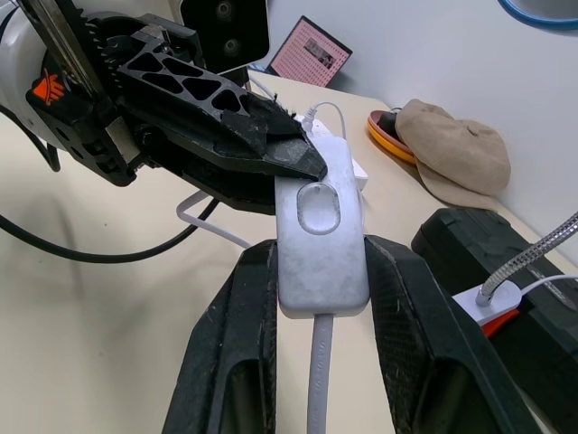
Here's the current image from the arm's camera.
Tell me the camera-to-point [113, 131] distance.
12 centimetres.
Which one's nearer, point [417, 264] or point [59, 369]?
Point [417, 264].
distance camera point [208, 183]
13 centimetres.
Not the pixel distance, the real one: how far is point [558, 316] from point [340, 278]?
31 centimetres.
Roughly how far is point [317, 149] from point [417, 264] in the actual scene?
5 centimetres.
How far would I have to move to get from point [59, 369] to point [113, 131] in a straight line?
15 centimetres.
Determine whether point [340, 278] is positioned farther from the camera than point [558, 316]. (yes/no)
No.
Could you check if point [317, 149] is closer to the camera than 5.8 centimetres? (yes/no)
No.
